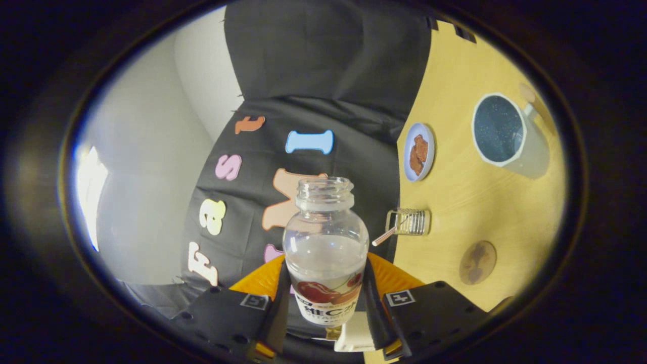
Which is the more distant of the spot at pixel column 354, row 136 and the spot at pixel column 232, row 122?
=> spot at pixel column 232, row 122
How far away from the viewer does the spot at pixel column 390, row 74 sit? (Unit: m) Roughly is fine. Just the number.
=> 0.75
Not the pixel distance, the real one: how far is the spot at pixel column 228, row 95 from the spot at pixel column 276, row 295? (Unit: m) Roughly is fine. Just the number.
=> 1.95
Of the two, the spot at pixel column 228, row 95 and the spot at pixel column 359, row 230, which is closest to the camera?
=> spot at pixel column 359, row 230
